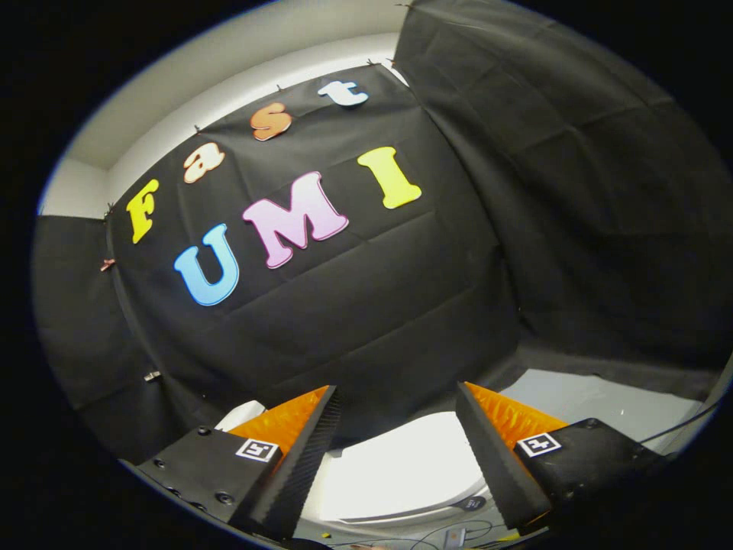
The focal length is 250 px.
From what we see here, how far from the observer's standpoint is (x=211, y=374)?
0.93 metres

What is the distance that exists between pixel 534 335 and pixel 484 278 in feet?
1.46

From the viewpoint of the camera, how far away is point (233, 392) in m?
0.94

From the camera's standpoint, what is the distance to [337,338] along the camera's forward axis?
0.94 meters

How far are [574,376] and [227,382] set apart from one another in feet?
5.01

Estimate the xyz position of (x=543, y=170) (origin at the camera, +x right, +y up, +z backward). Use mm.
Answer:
(564, 409, -606)

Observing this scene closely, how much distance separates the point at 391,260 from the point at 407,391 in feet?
2.10

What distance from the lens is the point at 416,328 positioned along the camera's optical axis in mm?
951

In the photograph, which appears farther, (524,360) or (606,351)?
(524,360)

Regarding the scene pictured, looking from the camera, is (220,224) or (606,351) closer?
(606,351)

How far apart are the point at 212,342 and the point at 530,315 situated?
1.45 metres

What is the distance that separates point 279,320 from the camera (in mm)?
921

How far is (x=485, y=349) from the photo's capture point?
0.99 meters

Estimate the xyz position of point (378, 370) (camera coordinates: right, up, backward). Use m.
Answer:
(0.039, -0.439, -0.943)

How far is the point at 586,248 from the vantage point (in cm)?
57.9

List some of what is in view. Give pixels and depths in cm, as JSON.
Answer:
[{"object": "pale grey floor", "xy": [589, 396], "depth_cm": 52.5}]

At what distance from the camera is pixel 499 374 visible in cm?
101.4
